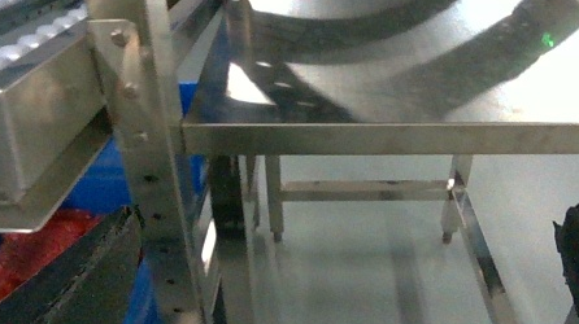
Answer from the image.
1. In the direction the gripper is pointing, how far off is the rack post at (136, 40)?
Roughly 11.6 inches ahead of the tips.
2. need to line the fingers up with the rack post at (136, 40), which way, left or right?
I'm going with left.
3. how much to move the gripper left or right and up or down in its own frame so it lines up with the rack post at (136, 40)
You'd move 5.5 inches left and 3.5 inches down.
